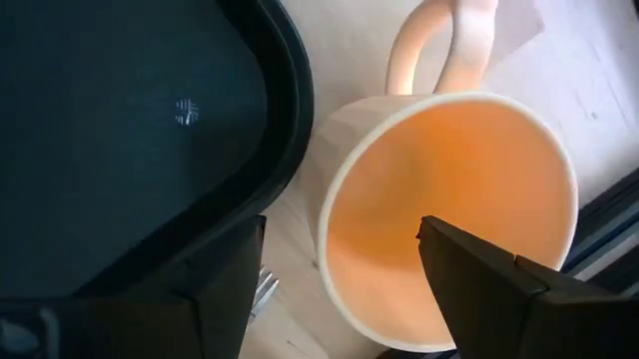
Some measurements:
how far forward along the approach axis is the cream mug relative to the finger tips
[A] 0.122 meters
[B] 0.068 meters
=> [B] 0.068 meters
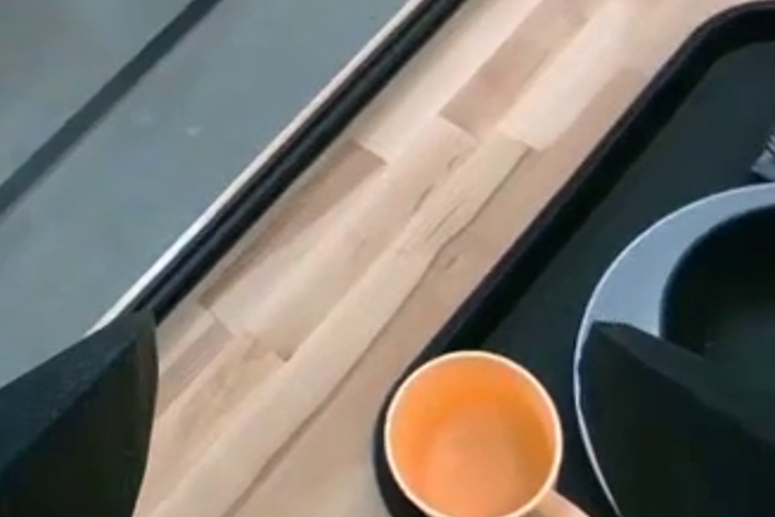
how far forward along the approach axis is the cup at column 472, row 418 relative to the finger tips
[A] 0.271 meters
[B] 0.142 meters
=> [A] 0.271 meters
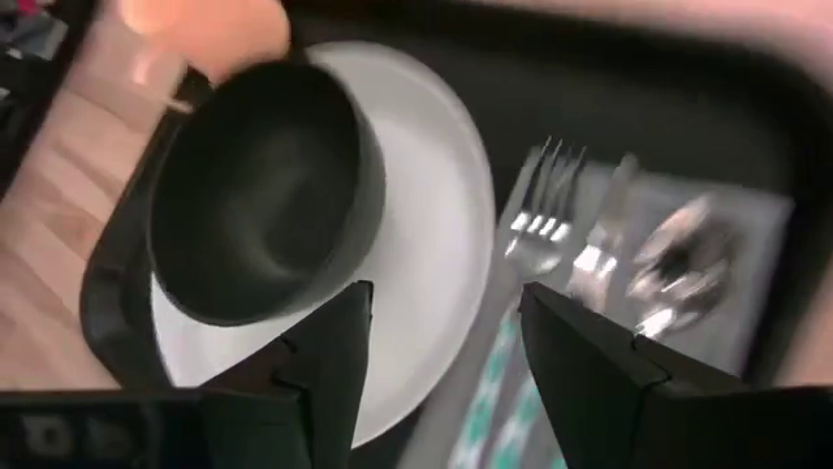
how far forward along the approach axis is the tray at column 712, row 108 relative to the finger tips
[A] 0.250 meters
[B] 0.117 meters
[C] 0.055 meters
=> [B] 0.117 meters
